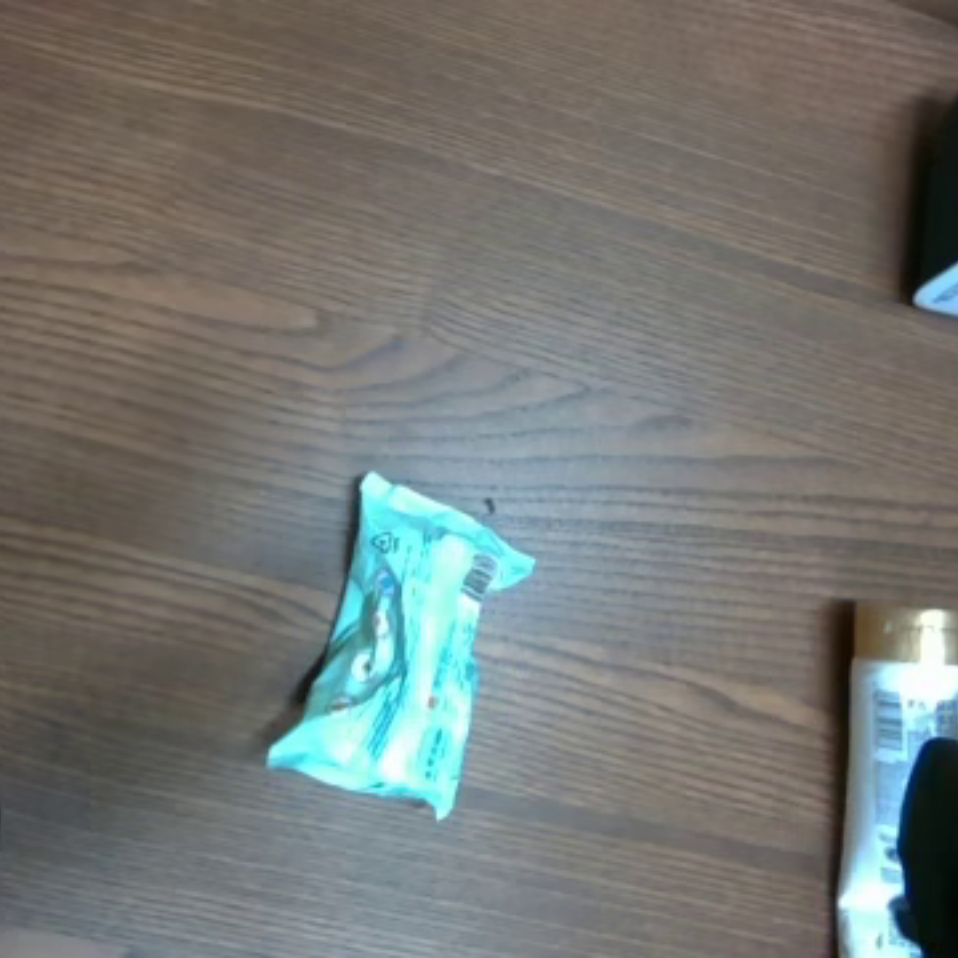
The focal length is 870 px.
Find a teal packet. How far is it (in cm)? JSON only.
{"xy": [373, 743], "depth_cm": 34.8}
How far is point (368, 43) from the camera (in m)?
0.408
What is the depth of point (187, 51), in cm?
39.3
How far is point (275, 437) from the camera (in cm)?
38.4
